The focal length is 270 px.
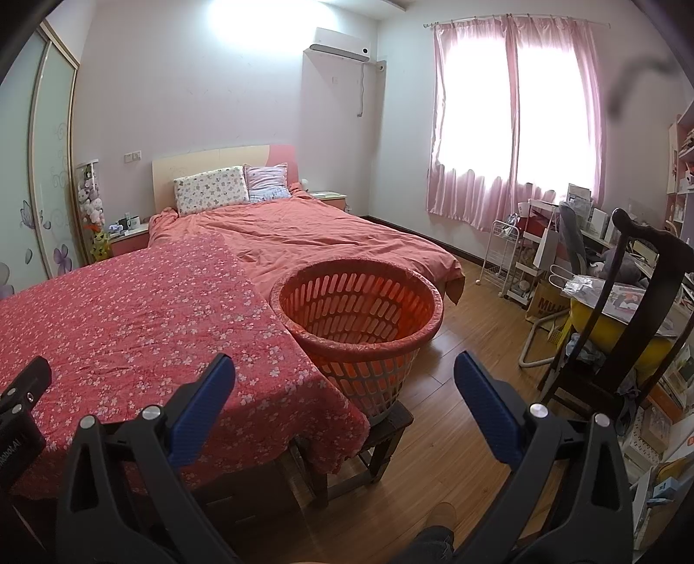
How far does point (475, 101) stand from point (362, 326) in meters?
2.483

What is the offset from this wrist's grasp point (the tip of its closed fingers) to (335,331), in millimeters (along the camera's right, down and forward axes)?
(-24, 69, 465)

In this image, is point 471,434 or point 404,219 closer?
point 471,434

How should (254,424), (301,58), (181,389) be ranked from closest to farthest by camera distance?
(181,389)
(254,424)
(301,58)

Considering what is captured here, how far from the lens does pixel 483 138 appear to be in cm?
192.8

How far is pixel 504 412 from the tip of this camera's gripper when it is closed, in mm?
79

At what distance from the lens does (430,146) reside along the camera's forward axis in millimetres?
2466

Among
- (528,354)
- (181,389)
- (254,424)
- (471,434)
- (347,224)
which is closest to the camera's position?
(181,389)

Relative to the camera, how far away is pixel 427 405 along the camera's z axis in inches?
40.30

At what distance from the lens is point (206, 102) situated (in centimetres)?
184.2

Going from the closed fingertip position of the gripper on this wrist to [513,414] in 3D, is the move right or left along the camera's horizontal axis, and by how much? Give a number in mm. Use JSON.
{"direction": "right", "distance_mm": 52}

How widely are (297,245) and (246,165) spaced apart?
4.963 feet

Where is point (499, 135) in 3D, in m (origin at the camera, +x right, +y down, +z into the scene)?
(1.342, -1.302, 1.791)

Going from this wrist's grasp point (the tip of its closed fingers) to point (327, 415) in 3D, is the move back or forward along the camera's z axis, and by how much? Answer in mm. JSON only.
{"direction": "forward", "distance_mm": 150}

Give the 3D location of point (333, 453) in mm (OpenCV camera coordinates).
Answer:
(-17, 234, 318)

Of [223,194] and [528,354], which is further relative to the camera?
[223,194]

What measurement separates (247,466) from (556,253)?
1.916 metres

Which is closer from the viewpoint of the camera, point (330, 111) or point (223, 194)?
point (223, 194)

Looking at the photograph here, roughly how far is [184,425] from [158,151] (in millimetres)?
2712

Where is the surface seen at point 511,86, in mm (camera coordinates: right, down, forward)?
(1408, -1682, 1458)

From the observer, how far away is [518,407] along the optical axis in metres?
0.068

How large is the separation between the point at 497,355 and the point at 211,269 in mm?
1442

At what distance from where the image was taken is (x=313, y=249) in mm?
1271

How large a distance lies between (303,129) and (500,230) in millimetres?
2219

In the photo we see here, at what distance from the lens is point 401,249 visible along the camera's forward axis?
1285 mm

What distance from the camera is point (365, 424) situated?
0.978 feet

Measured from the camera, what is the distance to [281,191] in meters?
2.366
